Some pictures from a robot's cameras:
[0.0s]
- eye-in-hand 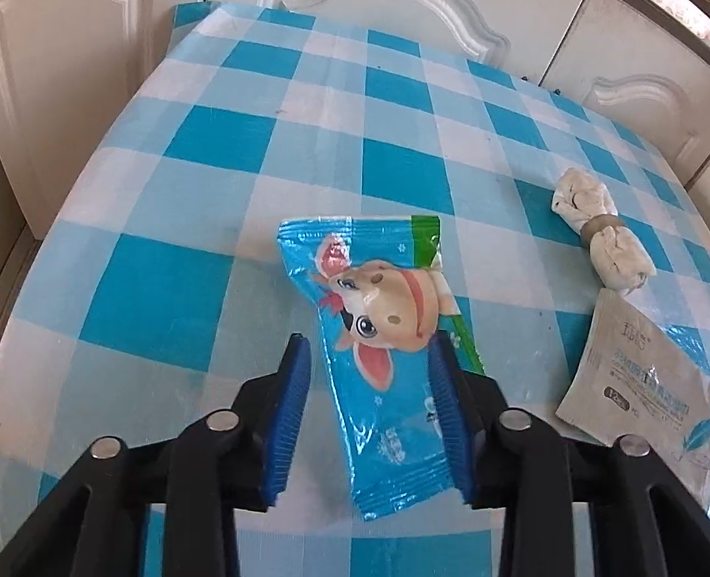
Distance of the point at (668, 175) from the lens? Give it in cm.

Roughly 39.3 centimetres from the viewpoint.

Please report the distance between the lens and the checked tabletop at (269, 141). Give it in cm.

22.1 centimetres or so.

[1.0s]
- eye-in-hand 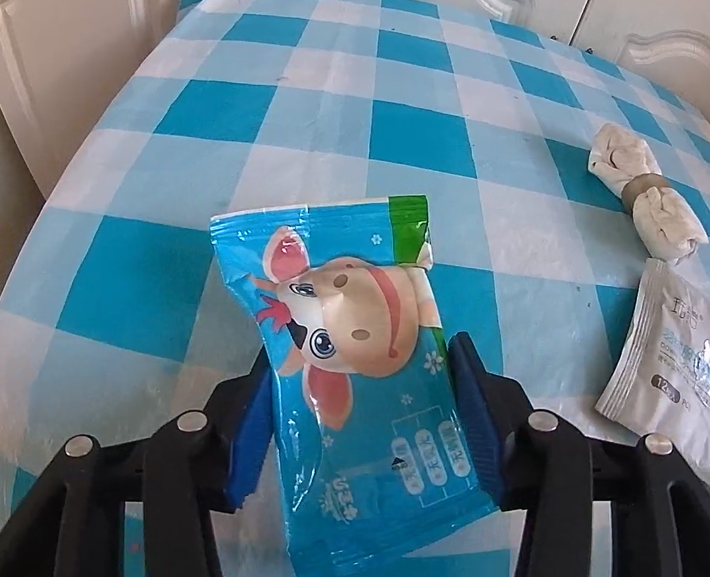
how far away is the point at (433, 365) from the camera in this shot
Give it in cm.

I'd say 11.3 centimetres.

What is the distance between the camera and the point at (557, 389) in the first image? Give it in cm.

Estimated at 17.8 centimetres.

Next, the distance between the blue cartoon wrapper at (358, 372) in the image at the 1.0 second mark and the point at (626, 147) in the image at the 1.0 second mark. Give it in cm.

Approximately 20.1 centimetres.

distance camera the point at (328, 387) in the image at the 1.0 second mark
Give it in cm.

10.7 centimetres or so.

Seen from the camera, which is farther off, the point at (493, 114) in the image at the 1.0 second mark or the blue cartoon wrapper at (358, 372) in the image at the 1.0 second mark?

Farther: the point at (493, 114) in the image at the 1.0 second mark

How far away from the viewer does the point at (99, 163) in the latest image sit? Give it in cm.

About 16.4 centimetres.

